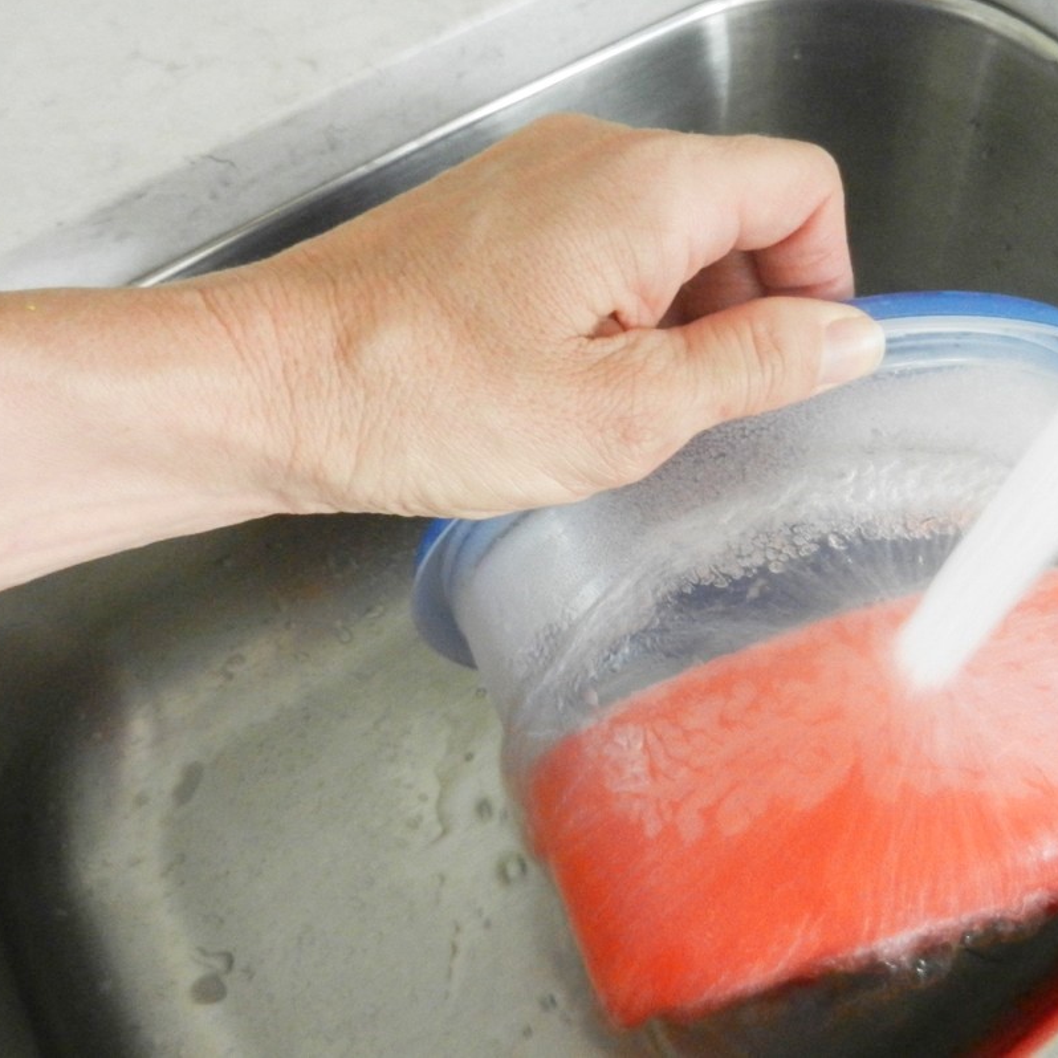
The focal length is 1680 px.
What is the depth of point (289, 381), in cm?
31.6
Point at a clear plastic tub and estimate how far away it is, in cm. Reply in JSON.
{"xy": [757, 586], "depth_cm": 32.9}
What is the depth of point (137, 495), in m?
0.332
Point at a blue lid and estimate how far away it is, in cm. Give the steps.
Pixel: (890, 310)
Endpoints: (412, 591), (1052, 305)
Size in the image = √((1052 − 412)² + (591 − 305)²) = 701 px
Real size ≈ 14.4 cm
Distance = focal length × real size ÷ size in the image = 1680 × 14.4 ÷ 701 = 34.5 cm
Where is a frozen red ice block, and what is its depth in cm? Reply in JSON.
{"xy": [874, 794], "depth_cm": 30.4}
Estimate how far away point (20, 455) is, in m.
0.318
